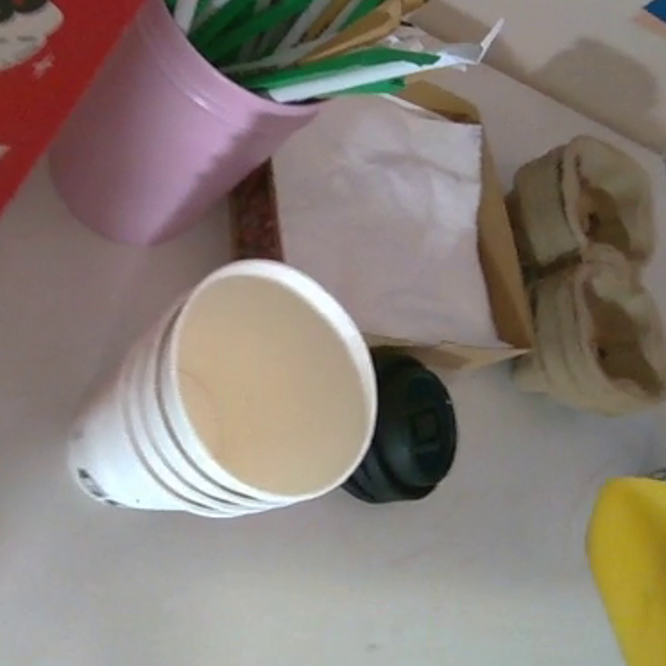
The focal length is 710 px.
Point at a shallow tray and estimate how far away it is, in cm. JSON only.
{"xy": [500, 255], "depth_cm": 53.9}
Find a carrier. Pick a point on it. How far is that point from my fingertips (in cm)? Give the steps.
Where the fingertips would meet: at (245, 517), depth ≈ 9.4 cm
Carrier: at (593, 274), depth ≈ 52.7 cm
Forward = object depth - fingertip depth = 52.7 - 9.4 = 43.3 cm
Right of the fingertips ≈ 26.9 cm
Down from the fingertips ≈ -2.0 cm
Total distance = √(forward² + right² + down²) = √(43.3² + 26.9² + (-2.0)²) = 51.0 cm
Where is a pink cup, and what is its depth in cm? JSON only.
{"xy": [142, 131], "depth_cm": 34.3}
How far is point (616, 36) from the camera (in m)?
0.692
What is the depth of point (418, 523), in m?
0.457
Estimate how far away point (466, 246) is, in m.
0.543
